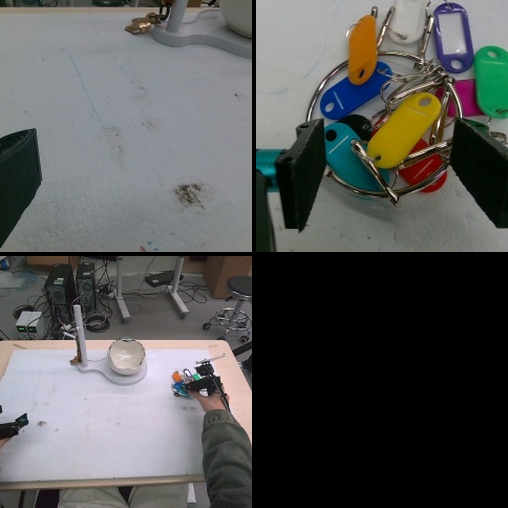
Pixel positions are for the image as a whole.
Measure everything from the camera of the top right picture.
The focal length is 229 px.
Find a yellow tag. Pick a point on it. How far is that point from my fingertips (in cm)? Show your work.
Where the fingertips would meet: pixel (383, 139), depth ≈ 11.2 cm
Yellow tag: pixel (404, 128), depth ≈ 11.3 cm
Ahead = object depth − fingertip depth = 11.3 − 11.2 = 0.1 cm
Right of the fingertips ≈ 1.1 cm
Down from the fingertips ≈ -0.5 cm
Distance = √(ahead² + right² + down²) = √(0.1² + 1.1² + (-0.5)²) = 1.2 cm
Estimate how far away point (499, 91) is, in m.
0.123
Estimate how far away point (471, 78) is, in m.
0.134
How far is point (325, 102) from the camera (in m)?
0.137
